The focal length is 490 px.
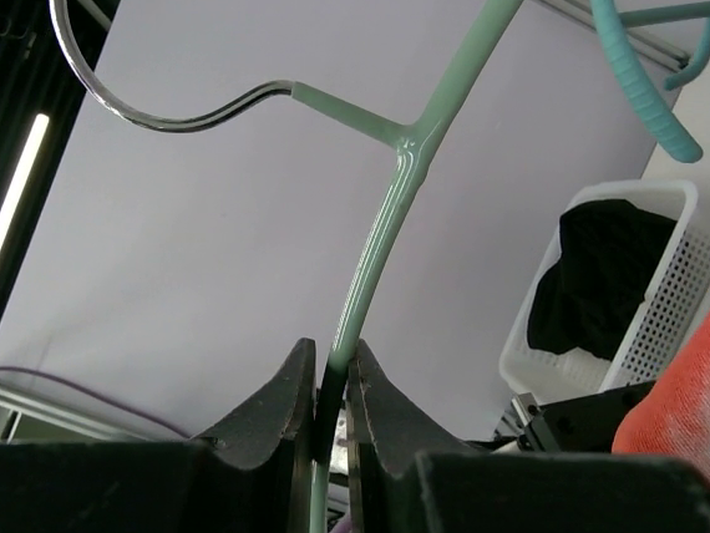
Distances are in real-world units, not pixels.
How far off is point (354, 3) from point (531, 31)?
0.319m

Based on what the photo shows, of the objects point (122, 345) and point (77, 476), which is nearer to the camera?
point (77, 476)

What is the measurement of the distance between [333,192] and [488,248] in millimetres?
309

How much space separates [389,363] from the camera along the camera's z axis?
3.035 ft

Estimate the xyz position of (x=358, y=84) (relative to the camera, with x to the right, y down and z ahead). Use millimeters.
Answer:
(5, -316, 852)

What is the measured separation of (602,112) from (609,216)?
36.7 cm

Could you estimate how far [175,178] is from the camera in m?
0.837

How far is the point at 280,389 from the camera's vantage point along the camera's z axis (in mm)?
98

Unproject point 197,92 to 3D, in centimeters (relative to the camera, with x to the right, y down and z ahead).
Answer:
(-26.7, -29.4, 82.3)

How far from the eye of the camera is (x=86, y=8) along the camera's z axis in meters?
2.537

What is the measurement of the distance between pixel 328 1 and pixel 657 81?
2.037 feet

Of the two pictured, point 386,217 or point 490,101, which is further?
point 490,101

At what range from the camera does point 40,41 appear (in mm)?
2395

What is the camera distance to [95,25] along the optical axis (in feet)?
8.784

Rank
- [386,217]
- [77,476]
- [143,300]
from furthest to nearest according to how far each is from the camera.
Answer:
[143,300] → [386,217] → [77,476]

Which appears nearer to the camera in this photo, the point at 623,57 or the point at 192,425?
the point at 623,57

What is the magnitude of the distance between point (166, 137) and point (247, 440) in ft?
2.788

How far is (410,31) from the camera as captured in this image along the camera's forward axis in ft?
2.792

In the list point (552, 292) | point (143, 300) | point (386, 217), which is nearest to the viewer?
point (386, 217)

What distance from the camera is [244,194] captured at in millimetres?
854

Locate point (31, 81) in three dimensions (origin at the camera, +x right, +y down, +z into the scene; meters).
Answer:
(-1.649, -0.944, 2.448)

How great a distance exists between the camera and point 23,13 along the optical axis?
2.213 m

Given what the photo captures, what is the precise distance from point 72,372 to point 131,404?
0.382 feet
